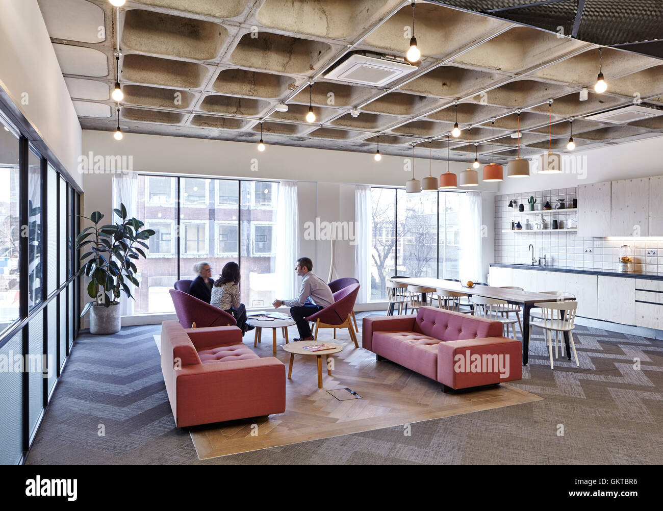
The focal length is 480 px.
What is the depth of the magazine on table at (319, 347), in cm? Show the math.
Edges: (302, 348), (336, 348)
True span ≈ 35.1 cm
Span in pixels = 336 - 302 = 34 px
Depth = focal length * true span / span in pixels = 480 * 35.1 / 34 = 495.5 cm
